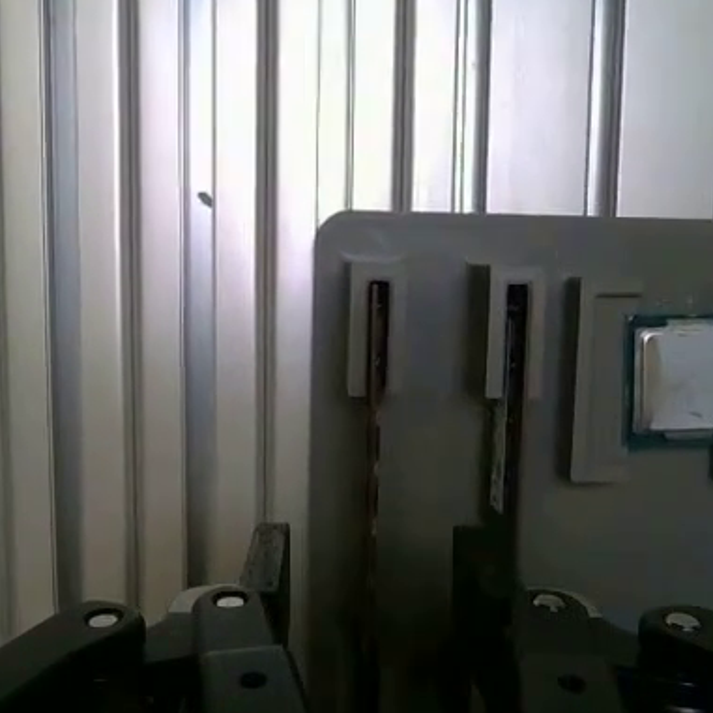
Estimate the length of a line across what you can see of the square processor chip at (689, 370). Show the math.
Real size: about 3.6 cm
Endpoints: (689, 317), (689, 442)
Size in the image = 442 - 317 = 125 px
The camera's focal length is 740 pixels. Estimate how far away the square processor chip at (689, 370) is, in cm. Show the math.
Depth = focal length * real size / size in the image = 740 * 3.6 / 125 = 21.3 cm
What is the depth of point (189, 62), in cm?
21.4
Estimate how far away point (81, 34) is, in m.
0.21
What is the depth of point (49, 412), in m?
0.22
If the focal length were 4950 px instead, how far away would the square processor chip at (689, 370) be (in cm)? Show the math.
Depth = focal length * real size / size in the image = 4950 * 3.6 / 125 = 142.6 cm
